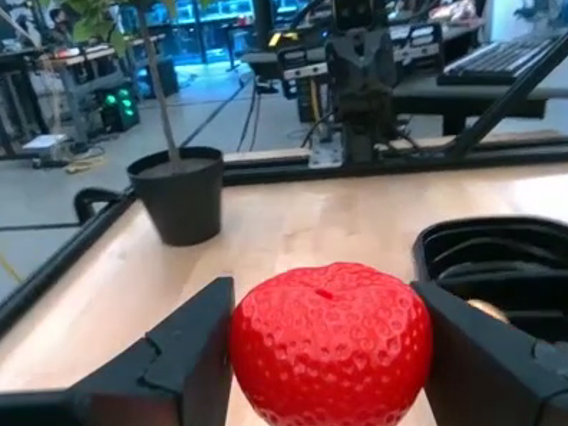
In the actual world, pixel x=73, y=69 is how far from pixel x=366, y=96? In cm, please. Digits only. Answer: 506.2
In the actual world, pixel x=449, y=221 is how far from pixel x=307, y=154? In cm, please. Digits only. Answer: 40.1
In the actual world, pixel x=185, y=148 is how far from pixel x=96, y=281? In cm, please. Digits only. Answer: 20.6
What's the depth to pixel x=307, y=154? In cm, please. Digits only. Answer: 81.2
What depth does the camera see pixel x=185, y=148 at? In cm, please. Digits only. Answer: 62.0
Has pixel x=449, y=221 got more than 32 cm of space between it and the camera? (yes/no) Answer: Yes
